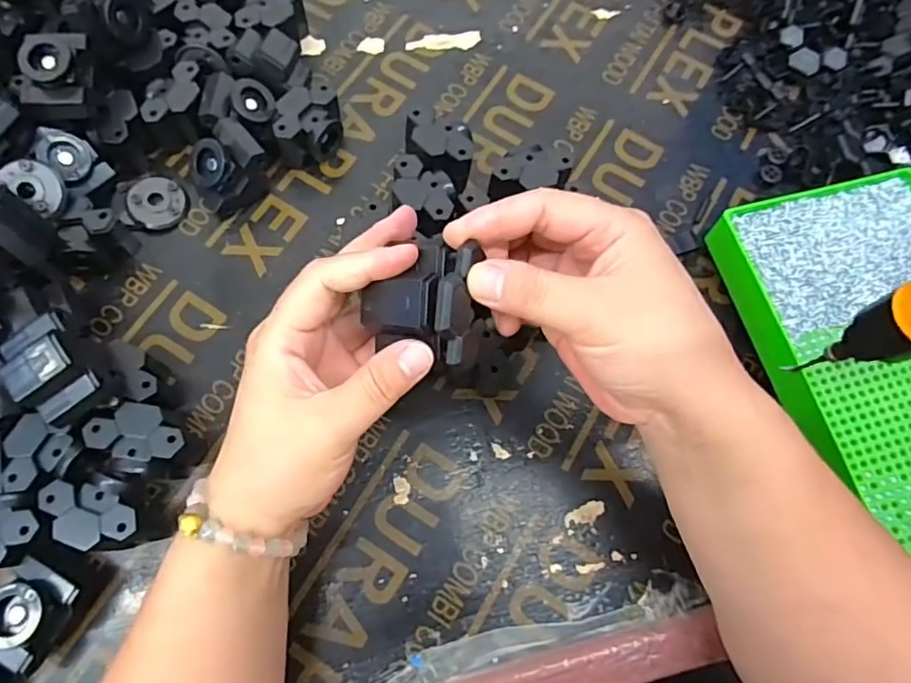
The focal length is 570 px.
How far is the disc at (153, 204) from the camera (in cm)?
41.8
